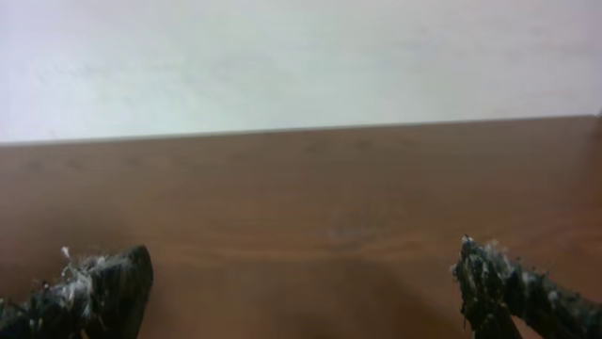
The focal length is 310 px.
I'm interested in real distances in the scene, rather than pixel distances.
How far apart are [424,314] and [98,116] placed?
0.681 metres

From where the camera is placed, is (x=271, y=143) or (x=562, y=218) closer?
(x=562, y=218)

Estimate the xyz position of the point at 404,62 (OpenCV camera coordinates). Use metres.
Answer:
(0.195, -0.192, 0.557)

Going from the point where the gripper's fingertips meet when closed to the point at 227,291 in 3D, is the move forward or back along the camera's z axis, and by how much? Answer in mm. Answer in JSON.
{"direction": "forward", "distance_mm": 207}

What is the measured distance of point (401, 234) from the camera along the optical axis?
0.354 meters

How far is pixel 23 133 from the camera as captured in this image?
25.78 inches

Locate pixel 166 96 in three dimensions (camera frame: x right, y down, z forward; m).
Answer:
(-0.262, -0.141, 0.603)

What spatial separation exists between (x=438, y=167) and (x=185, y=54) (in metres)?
0.484

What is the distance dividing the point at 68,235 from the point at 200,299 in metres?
0.228

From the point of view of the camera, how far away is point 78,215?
428mm

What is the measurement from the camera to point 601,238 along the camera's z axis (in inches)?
12.85

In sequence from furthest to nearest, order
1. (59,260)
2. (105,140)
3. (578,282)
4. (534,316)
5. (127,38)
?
(105,140), (127,38), (59,260), (578,282), (534,316)

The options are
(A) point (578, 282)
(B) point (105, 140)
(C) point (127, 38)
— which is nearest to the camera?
(A) point (578, 282)

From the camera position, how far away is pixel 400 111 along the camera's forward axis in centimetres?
60.1

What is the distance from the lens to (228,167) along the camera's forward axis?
51.6cm

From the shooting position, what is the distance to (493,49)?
1.773ft

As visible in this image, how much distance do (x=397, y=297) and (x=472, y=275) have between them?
0.723 feet

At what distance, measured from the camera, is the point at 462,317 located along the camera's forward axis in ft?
0.858

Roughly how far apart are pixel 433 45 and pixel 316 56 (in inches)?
8.20

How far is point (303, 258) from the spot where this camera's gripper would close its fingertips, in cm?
24.6

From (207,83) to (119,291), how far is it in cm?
56.0

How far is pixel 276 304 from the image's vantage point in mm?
286

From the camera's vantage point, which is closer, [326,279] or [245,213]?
[326,279]

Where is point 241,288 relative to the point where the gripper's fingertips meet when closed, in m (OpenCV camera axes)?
(-0.057, 0.086, 0.209)

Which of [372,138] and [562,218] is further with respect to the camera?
[372,138]

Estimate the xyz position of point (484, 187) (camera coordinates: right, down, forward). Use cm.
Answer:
(25.7, 2.8, 41.8)

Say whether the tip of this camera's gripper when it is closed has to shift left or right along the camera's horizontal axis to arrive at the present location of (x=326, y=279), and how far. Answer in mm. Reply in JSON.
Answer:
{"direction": "right", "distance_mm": 29}
